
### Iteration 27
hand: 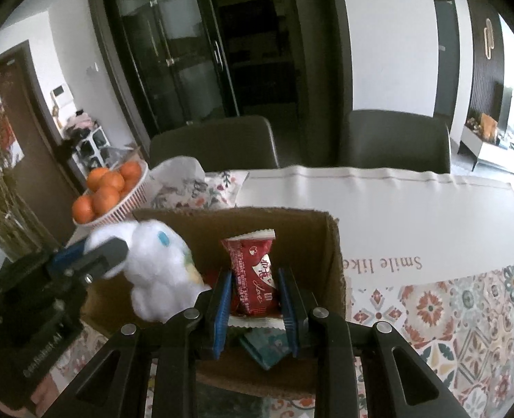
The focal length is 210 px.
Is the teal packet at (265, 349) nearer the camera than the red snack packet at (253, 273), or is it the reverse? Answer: the red snack packet

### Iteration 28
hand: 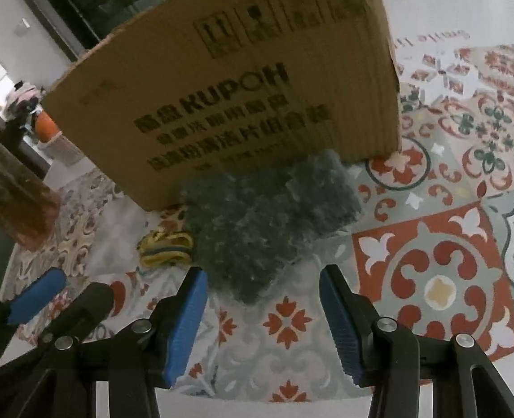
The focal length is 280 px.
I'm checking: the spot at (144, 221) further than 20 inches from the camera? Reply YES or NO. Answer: NO
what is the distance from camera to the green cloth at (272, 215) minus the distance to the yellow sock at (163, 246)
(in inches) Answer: -1.8 inches
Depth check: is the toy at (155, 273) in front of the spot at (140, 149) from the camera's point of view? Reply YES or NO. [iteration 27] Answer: YES
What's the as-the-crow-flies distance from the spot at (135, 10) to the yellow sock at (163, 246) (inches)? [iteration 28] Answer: 62.1 inches

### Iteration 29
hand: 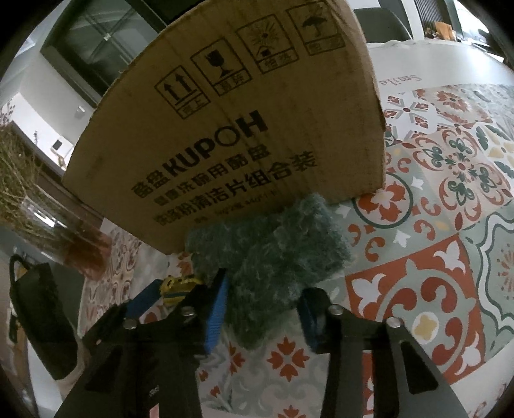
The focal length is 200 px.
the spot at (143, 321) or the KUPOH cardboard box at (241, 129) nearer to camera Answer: the KUPOH cardboard box at (241, 129)

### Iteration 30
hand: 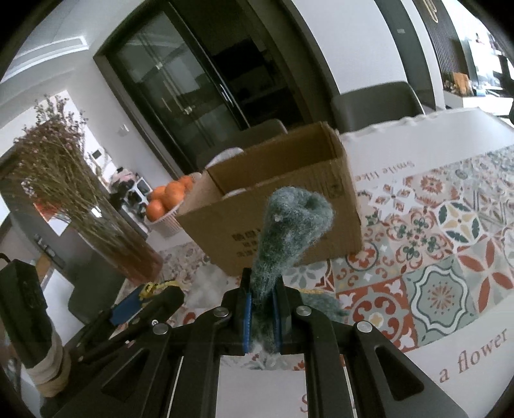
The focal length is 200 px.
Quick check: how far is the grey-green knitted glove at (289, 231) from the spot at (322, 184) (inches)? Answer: 4.7 inches

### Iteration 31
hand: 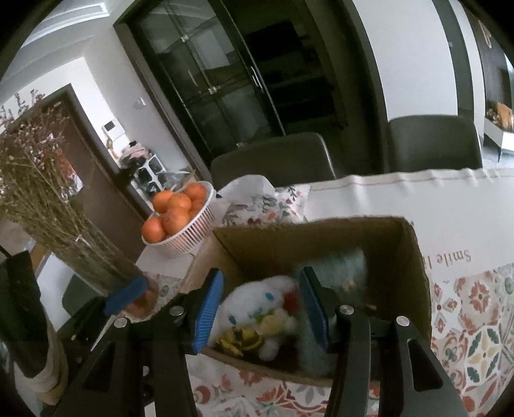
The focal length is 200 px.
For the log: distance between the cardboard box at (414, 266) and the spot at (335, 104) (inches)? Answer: 55.7 inches

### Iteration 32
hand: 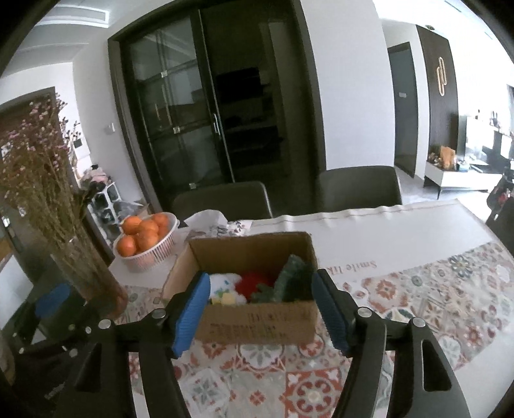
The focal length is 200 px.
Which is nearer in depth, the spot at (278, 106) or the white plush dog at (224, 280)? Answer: the white plush dog at (224, 280)
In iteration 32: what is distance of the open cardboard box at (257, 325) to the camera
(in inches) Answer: 10.0 inches
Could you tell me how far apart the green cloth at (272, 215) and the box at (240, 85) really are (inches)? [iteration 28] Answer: 2.9 inches
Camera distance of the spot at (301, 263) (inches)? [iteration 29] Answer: 3.9 inches
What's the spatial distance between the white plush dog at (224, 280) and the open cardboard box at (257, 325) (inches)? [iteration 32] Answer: 4.2 inches
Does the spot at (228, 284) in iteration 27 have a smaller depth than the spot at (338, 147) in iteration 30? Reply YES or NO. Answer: YES
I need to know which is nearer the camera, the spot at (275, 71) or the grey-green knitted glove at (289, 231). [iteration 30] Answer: the grey-green knitted glove at (289, 231)
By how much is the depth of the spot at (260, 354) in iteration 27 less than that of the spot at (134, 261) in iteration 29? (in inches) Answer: 3.0 inches
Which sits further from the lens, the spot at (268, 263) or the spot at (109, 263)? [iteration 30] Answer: the spot at (109, 263)
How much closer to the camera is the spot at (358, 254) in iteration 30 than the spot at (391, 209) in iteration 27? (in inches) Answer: 3.7 inches
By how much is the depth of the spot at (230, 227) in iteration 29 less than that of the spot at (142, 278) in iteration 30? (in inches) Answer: 11.6 inches
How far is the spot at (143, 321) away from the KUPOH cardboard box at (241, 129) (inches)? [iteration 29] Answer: 9.4 inches
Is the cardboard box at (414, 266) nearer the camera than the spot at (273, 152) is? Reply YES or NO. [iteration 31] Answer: YES
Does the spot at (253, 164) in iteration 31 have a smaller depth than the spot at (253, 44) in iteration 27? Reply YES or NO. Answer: YES
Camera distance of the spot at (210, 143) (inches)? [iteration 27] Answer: 20.3 inches
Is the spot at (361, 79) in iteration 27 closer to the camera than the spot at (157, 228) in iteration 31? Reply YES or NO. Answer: NO
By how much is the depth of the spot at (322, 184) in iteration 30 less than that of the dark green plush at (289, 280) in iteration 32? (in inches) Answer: 3.3 inches
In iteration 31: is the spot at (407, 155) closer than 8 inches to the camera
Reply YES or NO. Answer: NO
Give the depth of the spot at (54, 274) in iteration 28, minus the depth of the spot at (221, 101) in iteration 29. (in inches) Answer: 3.4 inches
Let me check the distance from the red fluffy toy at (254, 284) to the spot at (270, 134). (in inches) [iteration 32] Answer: 55.3 inches
